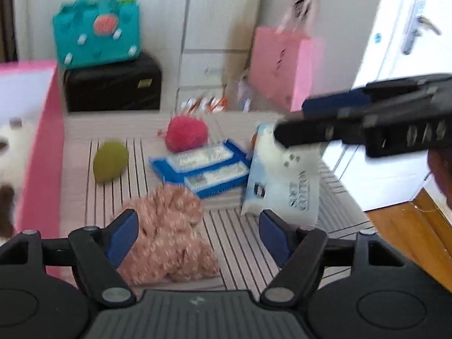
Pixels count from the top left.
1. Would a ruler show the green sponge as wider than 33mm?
Yep
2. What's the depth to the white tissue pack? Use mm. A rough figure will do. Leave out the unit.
323
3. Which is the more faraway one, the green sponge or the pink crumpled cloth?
green sponge
